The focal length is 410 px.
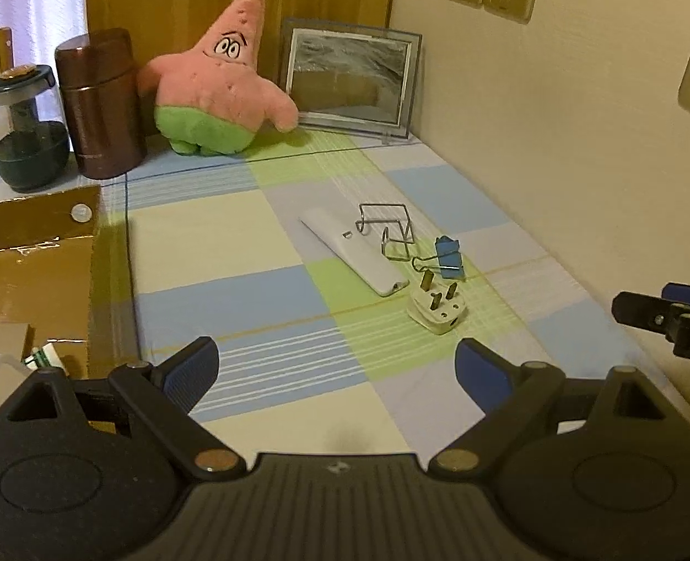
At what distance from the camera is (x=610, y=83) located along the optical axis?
328 millimetres

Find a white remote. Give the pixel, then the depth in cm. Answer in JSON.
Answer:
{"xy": [353, 252], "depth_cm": 42.0}

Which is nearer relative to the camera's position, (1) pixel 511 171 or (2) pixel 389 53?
(1) pixel 511 171

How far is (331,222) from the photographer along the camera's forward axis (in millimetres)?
446

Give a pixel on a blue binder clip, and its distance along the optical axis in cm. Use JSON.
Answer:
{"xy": [447, 256], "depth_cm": 40.7}

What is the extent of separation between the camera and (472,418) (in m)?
0.310

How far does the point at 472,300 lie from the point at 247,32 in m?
0.457

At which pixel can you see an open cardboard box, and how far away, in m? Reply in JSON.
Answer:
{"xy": [19, 234], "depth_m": 0.360}

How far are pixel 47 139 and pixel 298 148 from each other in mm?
372

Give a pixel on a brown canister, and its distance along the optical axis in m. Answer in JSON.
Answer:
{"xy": [98, 105], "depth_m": 0.425}

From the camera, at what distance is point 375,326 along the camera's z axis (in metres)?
0.369

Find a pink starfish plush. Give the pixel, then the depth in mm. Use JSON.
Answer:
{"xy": [217, 85], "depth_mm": 464}

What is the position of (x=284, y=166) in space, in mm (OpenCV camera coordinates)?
(-83, -156, 547)

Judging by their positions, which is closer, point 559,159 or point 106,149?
point 559,159

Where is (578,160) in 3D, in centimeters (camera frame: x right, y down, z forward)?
(26.7, -13.0, 39.9)

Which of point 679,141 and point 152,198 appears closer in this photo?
point 679,141

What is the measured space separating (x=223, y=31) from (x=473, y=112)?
0.373m

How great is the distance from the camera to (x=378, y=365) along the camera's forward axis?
340 mm

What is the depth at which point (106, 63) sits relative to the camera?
0.399 m

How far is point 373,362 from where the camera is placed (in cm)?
34.1

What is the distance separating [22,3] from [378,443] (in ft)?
5.114

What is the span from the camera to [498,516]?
50mm

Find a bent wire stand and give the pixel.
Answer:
(386, 224)
